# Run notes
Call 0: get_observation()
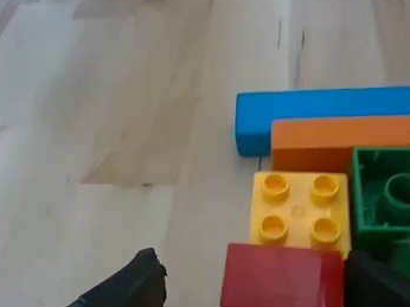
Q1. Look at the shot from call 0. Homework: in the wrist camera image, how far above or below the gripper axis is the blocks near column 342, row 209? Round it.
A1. 1 cm up

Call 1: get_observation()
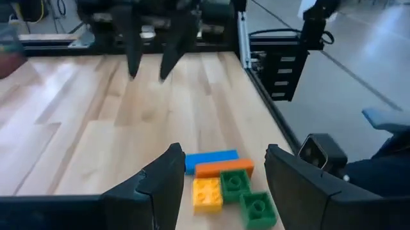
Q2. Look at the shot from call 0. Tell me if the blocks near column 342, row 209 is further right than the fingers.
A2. yep

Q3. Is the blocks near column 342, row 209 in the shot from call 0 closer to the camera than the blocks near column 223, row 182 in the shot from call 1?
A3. yep

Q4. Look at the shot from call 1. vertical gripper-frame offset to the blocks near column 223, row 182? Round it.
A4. 10 cm down

